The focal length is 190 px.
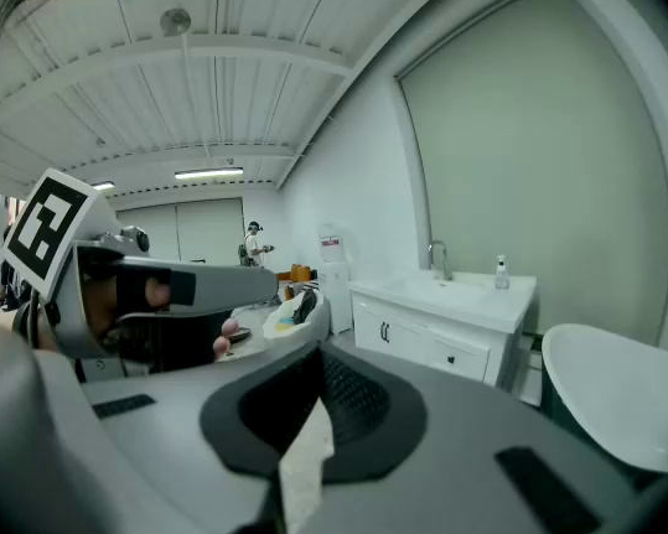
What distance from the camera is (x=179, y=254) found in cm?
335.2

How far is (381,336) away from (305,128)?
111.41 inches

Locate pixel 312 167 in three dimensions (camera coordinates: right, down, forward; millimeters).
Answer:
(-319, -1515, 2619)

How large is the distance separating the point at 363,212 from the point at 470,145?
3.540ft

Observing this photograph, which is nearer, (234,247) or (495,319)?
(495,319)

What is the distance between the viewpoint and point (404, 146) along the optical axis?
47.96 inches

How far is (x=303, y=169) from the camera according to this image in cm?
294.7

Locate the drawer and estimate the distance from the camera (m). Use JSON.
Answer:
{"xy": [455, 358], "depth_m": 0.697}

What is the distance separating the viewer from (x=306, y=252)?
3256 mm

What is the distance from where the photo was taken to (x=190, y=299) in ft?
0.296

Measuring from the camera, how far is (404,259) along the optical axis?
1.438m

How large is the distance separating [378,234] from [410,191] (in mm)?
500

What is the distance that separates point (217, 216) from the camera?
3680 millimetres

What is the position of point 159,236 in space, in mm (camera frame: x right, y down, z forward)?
(-3801, -615, 3120)

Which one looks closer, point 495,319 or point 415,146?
point 495,319

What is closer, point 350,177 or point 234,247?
point 350,177

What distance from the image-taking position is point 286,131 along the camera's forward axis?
2.369 m

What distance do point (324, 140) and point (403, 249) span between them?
6.184ft
